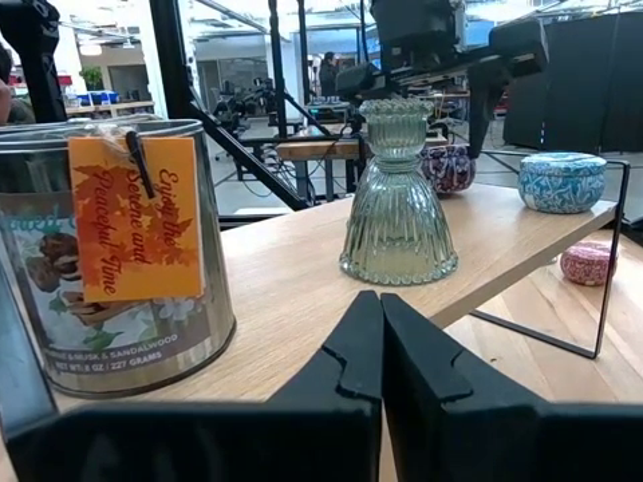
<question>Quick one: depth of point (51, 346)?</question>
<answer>Roughly 15.5 cm.</answer>
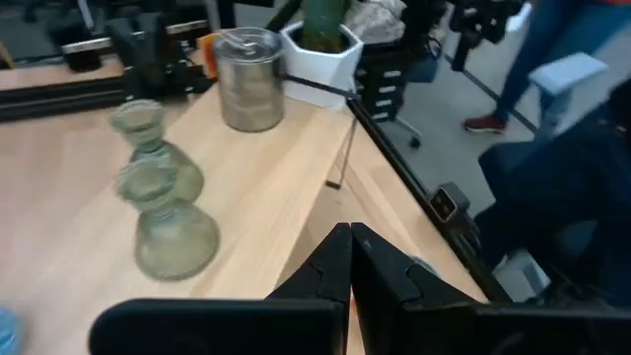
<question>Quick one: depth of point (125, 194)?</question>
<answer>Roughly 21.2 cm.</answer>
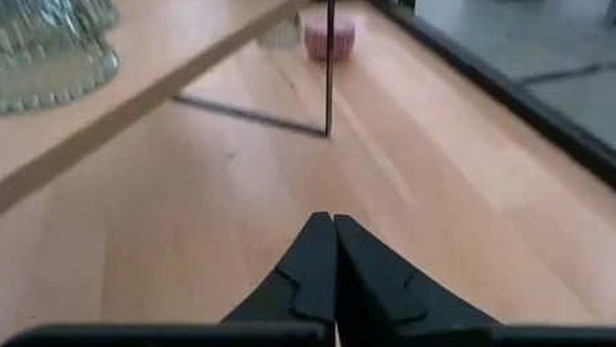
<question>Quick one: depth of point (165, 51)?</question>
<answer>Roughly 21.3 cm.</answer>
